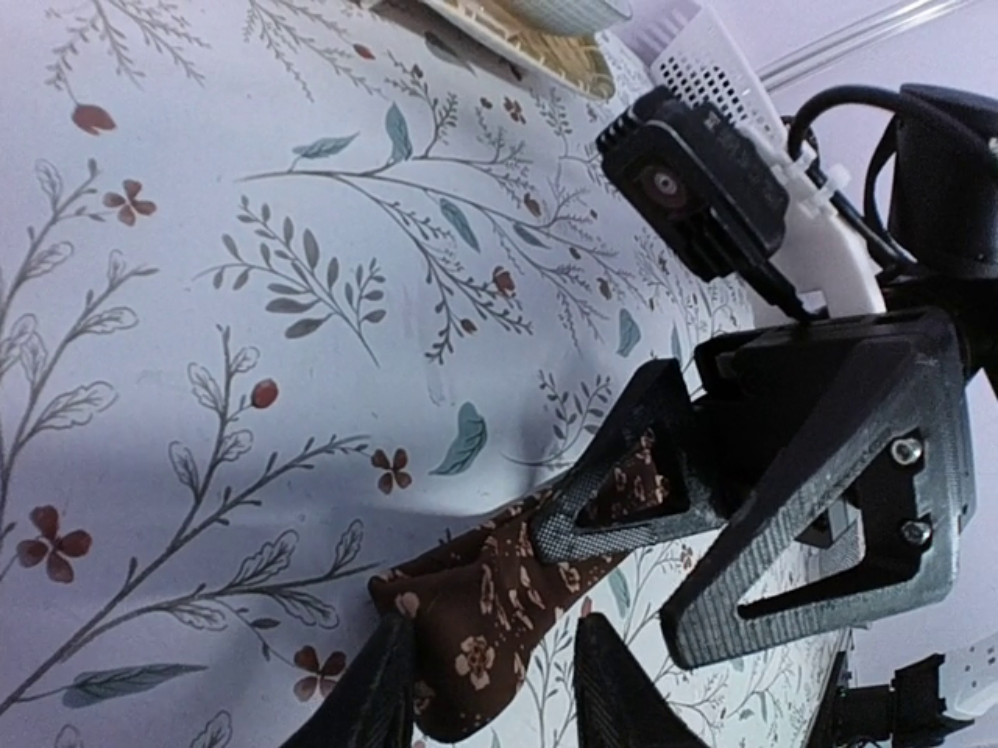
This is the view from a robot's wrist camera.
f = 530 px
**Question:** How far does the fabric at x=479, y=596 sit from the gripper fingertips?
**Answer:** 18 millimetres

